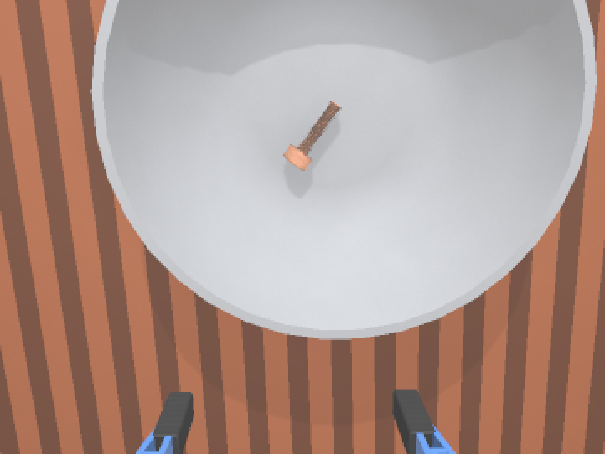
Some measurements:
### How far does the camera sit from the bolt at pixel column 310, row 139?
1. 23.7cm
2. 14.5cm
2

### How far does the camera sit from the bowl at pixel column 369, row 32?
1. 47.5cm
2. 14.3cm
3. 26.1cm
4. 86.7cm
2

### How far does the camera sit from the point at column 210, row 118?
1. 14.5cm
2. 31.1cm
1

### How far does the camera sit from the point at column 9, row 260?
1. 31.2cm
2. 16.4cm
2

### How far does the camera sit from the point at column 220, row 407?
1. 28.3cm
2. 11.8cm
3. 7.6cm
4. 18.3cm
4

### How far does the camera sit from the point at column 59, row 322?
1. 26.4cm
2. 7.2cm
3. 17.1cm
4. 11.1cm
3

